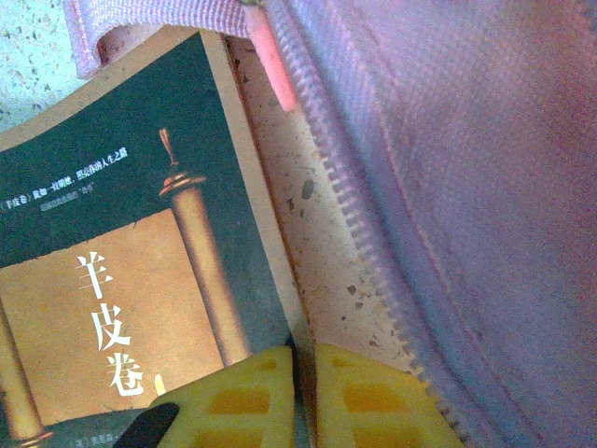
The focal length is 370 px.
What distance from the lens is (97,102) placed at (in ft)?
0.347

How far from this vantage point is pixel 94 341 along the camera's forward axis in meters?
0.117

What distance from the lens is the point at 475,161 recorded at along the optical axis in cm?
4.6

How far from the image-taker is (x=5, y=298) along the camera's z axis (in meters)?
0.125

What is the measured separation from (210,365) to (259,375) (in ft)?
0.120

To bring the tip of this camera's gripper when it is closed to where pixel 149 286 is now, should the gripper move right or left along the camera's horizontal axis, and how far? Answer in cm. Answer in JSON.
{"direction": "left", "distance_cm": 4.6}

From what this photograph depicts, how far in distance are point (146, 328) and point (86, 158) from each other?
0.178 ft

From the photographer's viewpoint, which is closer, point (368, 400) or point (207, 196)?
point (368, 400)

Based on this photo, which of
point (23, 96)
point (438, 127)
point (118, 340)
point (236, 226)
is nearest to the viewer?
point (438, 127)

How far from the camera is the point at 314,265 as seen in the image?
10.1 centimetres

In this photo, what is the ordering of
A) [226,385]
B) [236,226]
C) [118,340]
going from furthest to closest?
[118,340]
[236,226]
[226,385]

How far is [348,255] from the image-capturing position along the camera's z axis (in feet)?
0.317

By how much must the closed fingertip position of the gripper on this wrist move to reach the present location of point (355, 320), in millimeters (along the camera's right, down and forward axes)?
(14, -10, 6)

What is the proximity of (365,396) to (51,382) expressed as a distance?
0.368 ft

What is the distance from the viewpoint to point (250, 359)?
0.080 metres

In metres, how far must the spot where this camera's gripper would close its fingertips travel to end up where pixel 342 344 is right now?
0.014

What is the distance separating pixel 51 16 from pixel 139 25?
56mm

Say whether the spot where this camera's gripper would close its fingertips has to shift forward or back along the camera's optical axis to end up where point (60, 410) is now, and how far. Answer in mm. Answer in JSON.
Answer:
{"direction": "forward", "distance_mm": 30}

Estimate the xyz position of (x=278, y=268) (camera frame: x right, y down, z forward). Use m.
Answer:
(-0.005, 0.010, 0.091)

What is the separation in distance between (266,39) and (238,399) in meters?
0.074

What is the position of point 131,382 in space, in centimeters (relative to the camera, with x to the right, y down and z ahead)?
(-5.4, 4.9, 11.5)

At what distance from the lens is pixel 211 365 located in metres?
0.104

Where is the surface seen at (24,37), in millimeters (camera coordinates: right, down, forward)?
(-108, -74, 142)

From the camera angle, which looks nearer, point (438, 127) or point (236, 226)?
point (438, 127)

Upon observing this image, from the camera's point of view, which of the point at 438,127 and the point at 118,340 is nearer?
the point at 438,127

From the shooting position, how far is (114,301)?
0.372 ft

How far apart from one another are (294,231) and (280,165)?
19mm
